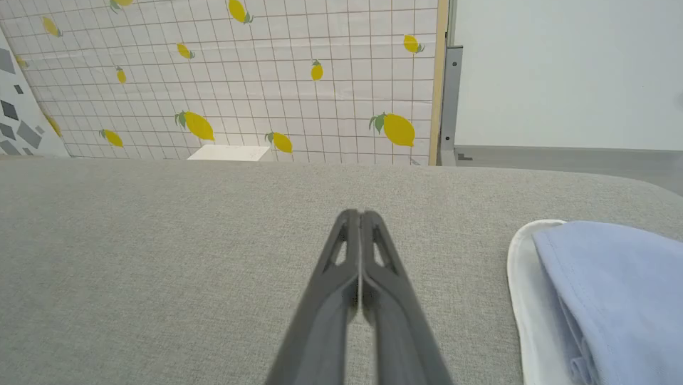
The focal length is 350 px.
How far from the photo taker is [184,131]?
98.7cm

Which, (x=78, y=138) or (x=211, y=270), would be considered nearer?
(x=211, y=270)

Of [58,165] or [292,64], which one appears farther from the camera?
[292,64]

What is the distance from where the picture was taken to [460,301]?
0.24m

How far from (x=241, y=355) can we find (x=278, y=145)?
764 millimetres

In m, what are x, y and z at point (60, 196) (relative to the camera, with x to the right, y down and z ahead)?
(-0.322, 0.005, 0.398)

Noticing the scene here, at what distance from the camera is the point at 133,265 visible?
285 mm

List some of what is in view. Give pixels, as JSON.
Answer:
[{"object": "garment", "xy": [674, 316]}]

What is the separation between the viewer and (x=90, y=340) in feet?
0.76

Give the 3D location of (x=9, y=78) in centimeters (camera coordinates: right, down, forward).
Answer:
(-99.2, -34.0, 101.2)

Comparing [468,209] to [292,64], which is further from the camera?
[292,64]

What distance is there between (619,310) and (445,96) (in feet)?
2.60

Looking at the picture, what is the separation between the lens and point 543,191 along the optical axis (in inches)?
13.84

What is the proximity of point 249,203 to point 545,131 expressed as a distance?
0.88 meters

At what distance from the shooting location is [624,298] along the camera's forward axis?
202mm

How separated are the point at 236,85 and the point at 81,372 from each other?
766mm

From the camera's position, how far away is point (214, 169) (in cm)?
42.5

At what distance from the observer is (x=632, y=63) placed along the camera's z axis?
0.79 meters
